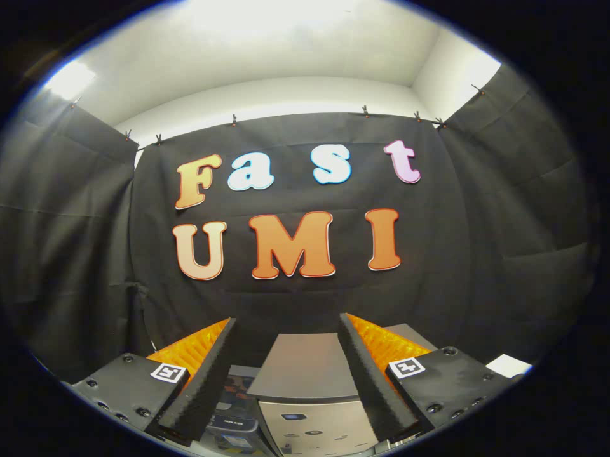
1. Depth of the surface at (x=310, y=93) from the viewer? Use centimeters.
143.3 cm
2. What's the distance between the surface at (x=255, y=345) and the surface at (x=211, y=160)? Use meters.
1.237 m
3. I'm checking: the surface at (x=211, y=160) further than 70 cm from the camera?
yep
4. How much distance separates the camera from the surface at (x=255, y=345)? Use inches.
34.3 in
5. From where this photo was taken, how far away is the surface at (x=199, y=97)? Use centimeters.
144.7 cm
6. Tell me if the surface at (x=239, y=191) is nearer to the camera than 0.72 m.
nope
